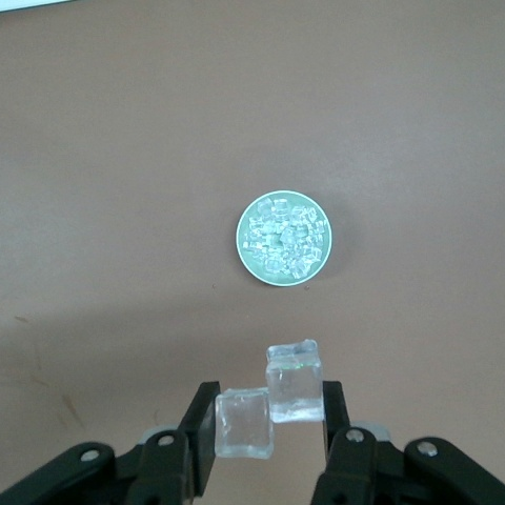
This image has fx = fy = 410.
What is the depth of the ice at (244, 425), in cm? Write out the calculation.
True size: about 2.5 cm
Edge pixels: (244, 389), (244, 457)
Apparent size = 457 - 389 = 68 px
Depth = focal length * true size / apparent size = 410 * 2.5 / 68 = 15.1 cm
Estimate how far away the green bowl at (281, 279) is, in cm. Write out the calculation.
True size: about 13.8 cm
Edge pixels: (284, 190), (284, 286)
Apparent size = 286 - 190 = 96 px
Depth = focal length * true size / apparent size = 410 * 13.8 / 96 = 58.9 cm
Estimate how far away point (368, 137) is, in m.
0.616
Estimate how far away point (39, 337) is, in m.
0.637
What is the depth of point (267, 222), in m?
0.596
